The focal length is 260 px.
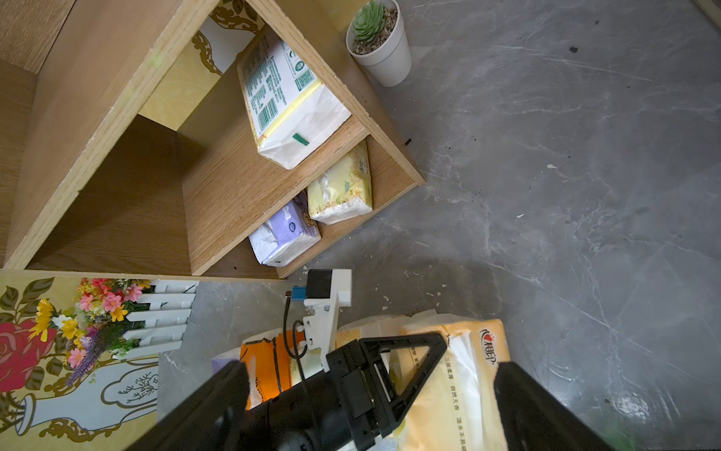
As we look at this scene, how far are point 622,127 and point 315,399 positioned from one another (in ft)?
1.40

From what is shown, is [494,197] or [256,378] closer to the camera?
[494,197]

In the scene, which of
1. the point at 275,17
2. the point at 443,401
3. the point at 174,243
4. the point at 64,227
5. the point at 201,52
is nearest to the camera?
the point at 275,17

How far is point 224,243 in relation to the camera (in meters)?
0.34

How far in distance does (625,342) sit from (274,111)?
16.27 inches

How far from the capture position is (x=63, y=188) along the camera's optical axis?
0.19 metres

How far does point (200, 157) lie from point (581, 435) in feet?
1.58

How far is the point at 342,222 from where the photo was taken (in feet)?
1.44

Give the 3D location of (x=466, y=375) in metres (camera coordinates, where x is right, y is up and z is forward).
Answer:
(0.096, -0.126, 0.230)

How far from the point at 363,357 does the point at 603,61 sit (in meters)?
0.43

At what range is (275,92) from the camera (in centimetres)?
24.7

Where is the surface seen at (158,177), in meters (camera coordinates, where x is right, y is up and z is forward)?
(-0.296, 0.065, 0.388)

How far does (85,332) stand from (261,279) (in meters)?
0.37

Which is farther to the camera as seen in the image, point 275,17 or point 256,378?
point 256,378

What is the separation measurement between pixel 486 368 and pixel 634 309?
180 mm

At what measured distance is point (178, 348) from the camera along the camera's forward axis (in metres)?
0.63

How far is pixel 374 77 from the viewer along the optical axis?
1.481 feet

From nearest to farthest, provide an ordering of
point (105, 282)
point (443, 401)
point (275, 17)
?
point (275, 17), point (443, 401), point (105, 282)

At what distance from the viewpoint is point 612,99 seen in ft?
1.00

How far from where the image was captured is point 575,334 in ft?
0.92

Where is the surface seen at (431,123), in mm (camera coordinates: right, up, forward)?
(116, 152, 414)

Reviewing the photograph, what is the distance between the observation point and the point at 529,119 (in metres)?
0.34

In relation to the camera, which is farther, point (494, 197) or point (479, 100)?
point (479, 100)
